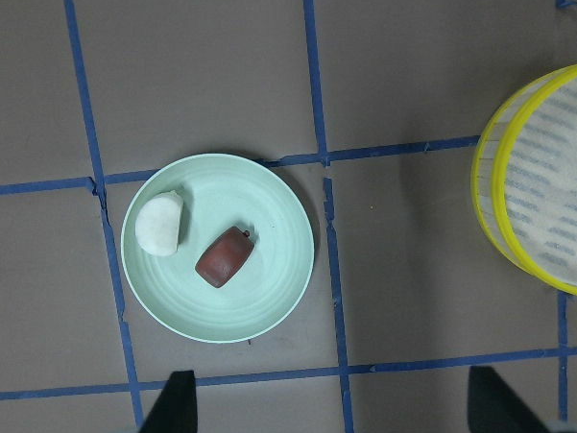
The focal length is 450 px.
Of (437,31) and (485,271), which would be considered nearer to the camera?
(437,31)

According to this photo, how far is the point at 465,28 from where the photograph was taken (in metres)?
0.435

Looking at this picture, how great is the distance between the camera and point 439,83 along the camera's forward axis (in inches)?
17.62

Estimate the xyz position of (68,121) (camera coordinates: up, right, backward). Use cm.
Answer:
(10.1, -23.3, -48.1)

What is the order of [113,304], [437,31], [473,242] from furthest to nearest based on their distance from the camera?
[113,304], [473,242], [437,31]

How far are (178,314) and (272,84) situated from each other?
0.270 m

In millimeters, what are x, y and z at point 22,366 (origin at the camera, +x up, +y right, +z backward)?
(-180, -320, -545)

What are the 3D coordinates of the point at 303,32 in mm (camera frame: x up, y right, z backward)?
(184, 15, -449)

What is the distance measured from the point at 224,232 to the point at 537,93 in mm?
330

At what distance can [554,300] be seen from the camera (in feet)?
1.598

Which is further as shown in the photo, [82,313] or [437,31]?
[82,313]

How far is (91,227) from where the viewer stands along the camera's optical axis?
50.4 centimetres

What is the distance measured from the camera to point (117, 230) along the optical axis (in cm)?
50.3

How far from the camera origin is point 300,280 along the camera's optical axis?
1.585 ft

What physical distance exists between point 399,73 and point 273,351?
336mm

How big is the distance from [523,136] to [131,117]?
1.285ft

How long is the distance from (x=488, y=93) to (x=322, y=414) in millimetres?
404

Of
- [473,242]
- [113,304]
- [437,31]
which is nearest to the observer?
[437,31]

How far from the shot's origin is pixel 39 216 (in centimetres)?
50.4

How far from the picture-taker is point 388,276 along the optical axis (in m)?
0.494

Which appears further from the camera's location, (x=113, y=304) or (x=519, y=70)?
(x=113, y=304)

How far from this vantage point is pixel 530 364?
19.76 inches

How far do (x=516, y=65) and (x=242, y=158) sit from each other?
0.943ft
